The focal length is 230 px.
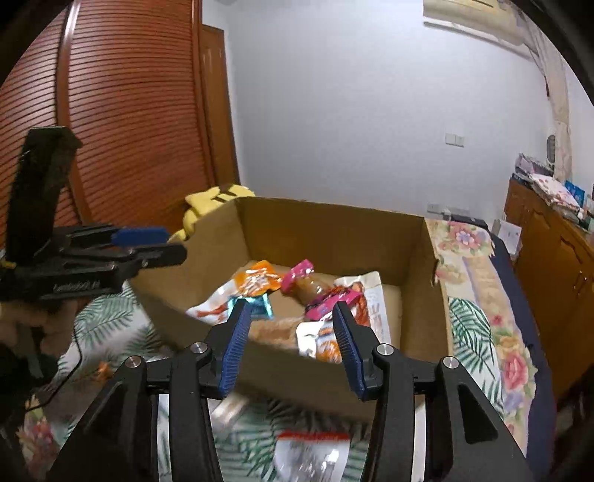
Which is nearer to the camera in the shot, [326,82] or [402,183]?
[326,82]

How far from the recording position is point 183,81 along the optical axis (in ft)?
2.46

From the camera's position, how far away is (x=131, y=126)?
60.4cm

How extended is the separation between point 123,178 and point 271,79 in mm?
1480

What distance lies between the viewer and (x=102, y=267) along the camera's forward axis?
0.10 meters

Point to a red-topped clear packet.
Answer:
(315, 452)

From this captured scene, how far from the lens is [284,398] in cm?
18.2

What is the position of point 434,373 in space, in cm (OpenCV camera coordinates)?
(5.5, 4.8, 6.5)

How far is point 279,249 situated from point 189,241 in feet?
0.51

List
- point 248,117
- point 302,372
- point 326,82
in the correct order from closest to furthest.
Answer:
point 302,372 → point 326,82 → point 248,117

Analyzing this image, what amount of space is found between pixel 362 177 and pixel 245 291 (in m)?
1.62

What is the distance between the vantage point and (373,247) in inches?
12.66

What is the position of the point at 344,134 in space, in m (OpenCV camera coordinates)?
(0.412, -0.856, 1.561)

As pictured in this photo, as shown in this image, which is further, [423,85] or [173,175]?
[423,85]

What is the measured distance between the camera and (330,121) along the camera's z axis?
1.54 m

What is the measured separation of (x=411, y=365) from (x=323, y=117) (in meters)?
1.82

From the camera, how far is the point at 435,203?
1.54m

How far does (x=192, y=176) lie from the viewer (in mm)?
962
